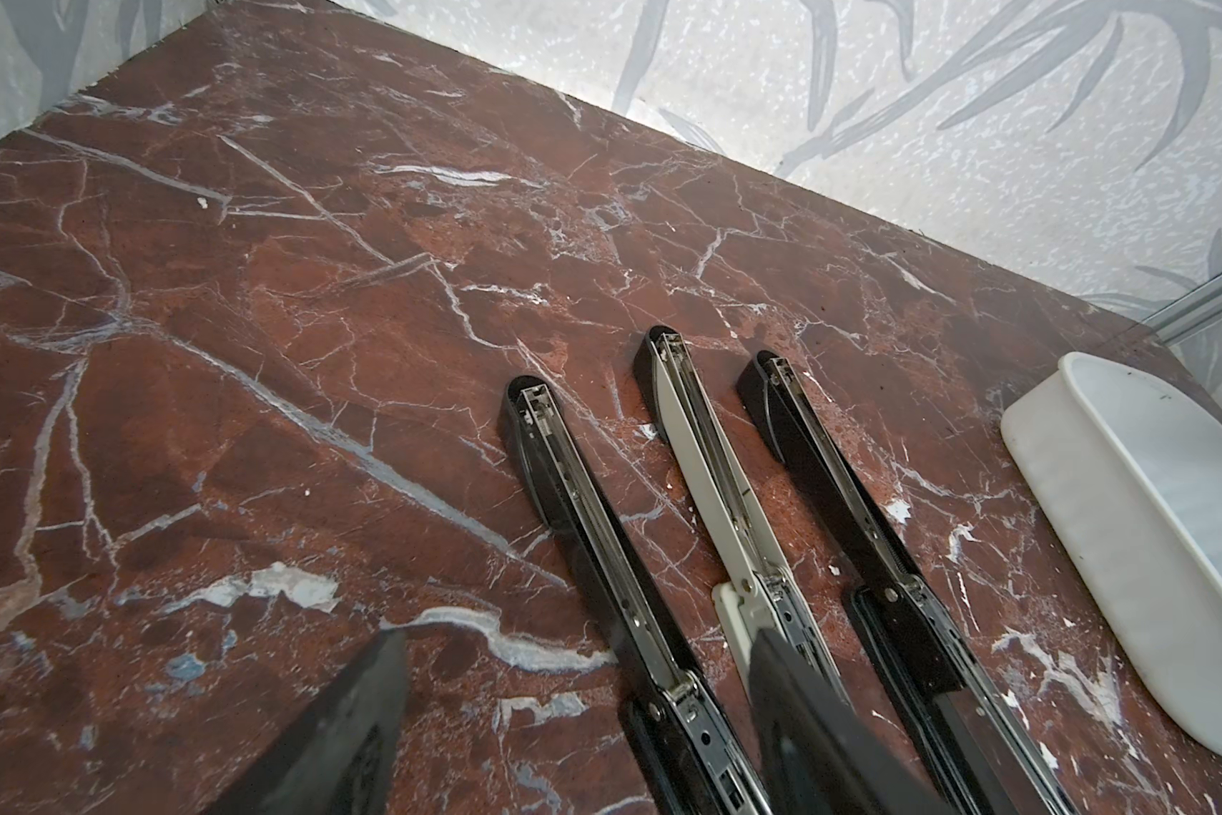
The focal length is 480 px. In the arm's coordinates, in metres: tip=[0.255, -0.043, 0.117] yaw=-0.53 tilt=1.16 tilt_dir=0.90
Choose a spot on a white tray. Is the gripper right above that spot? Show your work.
White tray: at (1147, 482)
Where the gripper would land: (475, 725)
Error right in the image ≈ 0.377 m
Error up in the image ≈ 0.114 m
Image right, in the arm's axes = (cos(yaw), sin(yaw)) = (cos(-0.53), sin(-0.53)) = (0.863, -0.506)
Image up, in the arm's axes = (-sin(yaw), cos(yaw)) = (0.506, 0.863)
Move = error right * image right + error up * image up = 0.377 * (0.863, -0.506) + 0.114 * (0.506, 0.863) = (0.383, -0.092) m
New position = tip + move = (0.255, -0.043) + (0.383, -0.092) = (0.638, -0.135) m
Distance to move = sqrt(0.383^2 + (-0.092)^2) = 0.394 m
Lined up (within 0.02 m)? 0.394 >= 0.02, so no
